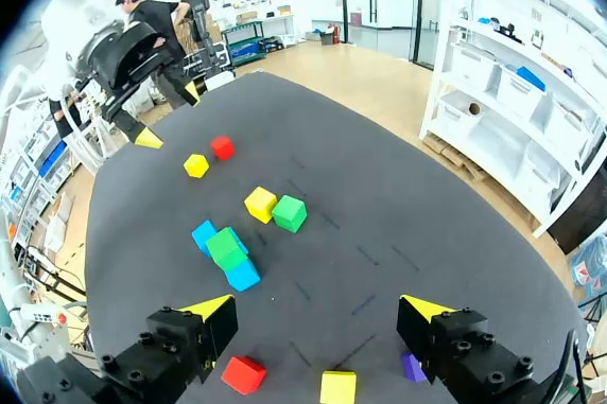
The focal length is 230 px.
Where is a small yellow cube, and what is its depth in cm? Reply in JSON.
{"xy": [196, 167], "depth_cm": 33.8}
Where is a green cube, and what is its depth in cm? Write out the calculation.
Pixel: (289, 212)
Endpoints: (281, 227), (298, 199)
Apparent size = √((298 − 281)² + (227 − 199)²) = 33 px
Actual size ≈ 4.1 cm
Depth = focal length × actual size / apparent size = 230 × 4.1 / 33 = 28.6 cm
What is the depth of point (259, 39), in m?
2.696
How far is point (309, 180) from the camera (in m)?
0.330
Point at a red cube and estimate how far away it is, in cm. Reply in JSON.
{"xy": [244, 375], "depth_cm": 16.3}
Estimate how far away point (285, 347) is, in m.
0.206
